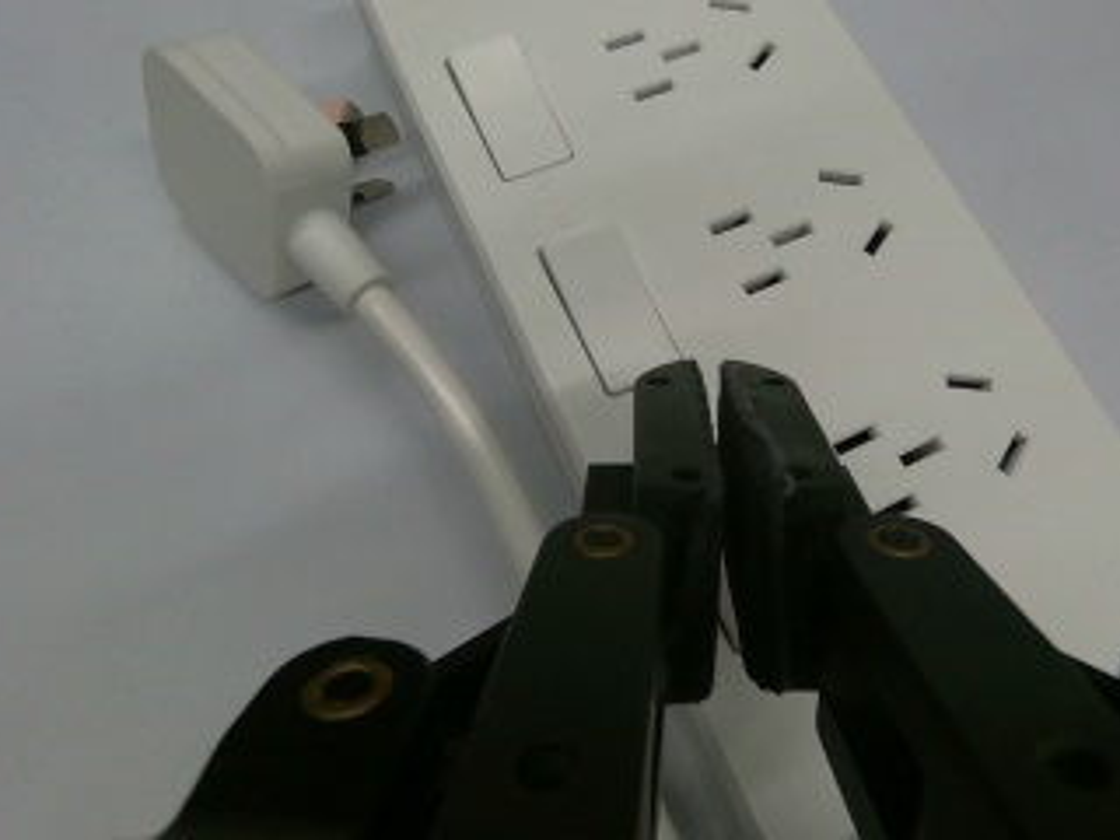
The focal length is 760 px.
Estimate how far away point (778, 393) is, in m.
0.092
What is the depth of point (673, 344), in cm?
12.5
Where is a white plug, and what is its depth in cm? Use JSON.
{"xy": [239, 166], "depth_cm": 12.3}
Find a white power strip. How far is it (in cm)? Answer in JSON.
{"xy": [894, 278], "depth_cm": 13.2}
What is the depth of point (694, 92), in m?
0.142
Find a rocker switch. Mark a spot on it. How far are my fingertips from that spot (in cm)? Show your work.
Where the fingertips would meet: at (726, 434), depth: about 11.2 cm
Rocker switch: at (607, 306), depth: about 12.6 cm
Ahead = object depth - fingertip depth = 12.6 - 11.2 = 1.4 cm
Right of the fingertips: about -1.8 cm
Down from the fingertips: about -2.1 cm
Straight-line distance = sqrt(ahead^2 + right^2 + down^2) = sqrt(1.4^2 + (-1.8)^2 + (-2.1)^2) = 3.1 cm
